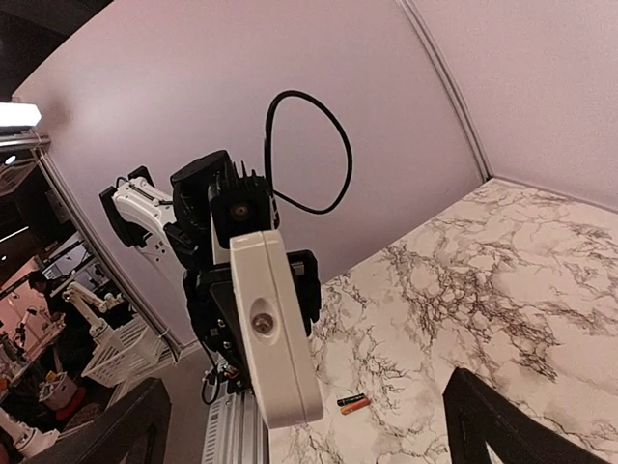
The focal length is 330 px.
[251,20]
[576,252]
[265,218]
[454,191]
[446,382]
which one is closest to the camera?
[265,218]

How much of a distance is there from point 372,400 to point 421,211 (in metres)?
0.562

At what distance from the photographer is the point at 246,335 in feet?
0.252

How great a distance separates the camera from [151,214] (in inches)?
16.35

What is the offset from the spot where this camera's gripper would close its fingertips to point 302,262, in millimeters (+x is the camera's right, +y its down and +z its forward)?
(-1, -27, 155)

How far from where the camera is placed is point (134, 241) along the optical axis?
0.528 meters

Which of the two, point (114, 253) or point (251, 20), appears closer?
point (251, 20)

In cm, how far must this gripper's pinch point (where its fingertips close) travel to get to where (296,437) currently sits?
42.1

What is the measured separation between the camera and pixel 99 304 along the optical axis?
4.074ft

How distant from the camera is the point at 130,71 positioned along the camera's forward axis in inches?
27.16

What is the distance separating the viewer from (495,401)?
0.225 feet

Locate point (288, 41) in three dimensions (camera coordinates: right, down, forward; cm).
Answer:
(-3.1, -45.2, 71.3)

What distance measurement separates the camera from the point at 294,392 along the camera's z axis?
0.224ft

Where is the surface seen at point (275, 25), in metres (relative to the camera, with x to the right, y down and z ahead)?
(-0.062, -0.491, 0.700)

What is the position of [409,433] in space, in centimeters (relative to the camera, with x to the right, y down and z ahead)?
(13.4, 25.1, 34.3)

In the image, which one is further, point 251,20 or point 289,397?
point 251,20

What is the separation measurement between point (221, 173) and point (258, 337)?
5.42 inches

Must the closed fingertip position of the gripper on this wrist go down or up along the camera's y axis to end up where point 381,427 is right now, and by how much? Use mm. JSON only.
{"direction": "down", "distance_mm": 206}

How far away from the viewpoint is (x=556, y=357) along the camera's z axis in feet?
0.991

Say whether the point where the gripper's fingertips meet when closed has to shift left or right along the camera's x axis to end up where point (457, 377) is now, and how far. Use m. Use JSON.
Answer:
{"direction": "right", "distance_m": 0.047}

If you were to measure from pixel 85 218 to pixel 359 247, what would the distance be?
0.744m

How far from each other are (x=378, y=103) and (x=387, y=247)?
35.7 centimetres

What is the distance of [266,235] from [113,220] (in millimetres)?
518

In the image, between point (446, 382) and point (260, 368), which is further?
point (446, 382)

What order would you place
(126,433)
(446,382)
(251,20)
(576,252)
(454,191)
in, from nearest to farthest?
(126,433) < (446,382) < (576,252) < (251,20) < (454,191)

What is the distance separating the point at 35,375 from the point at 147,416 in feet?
11.002

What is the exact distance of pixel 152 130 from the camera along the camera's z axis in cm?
73.6
